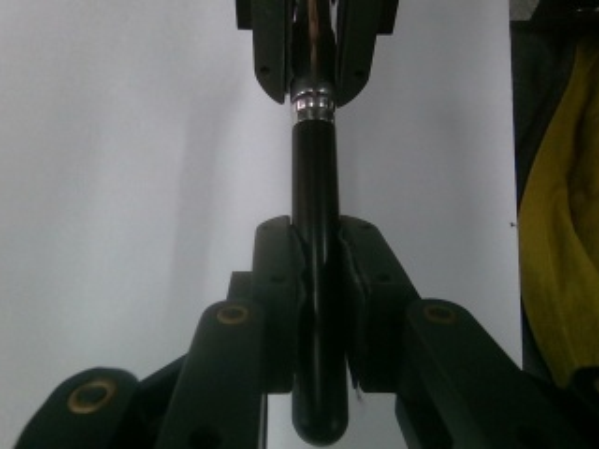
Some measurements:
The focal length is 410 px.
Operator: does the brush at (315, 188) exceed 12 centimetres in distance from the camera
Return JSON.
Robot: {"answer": false}
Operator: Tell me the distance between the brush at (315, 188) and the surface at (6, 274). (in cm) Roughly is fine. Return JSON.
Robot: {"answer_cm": 14}
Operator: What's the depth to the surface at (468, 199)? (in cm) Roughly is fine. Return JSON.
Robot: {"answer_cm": 18}
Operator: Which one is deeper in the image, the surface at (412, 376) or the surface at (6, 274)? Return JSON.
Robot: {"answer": "surface at (6, 274)"}
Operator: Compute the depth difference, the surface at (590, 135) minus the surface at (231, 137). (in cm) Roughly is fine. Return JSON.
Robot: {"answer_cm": 8}
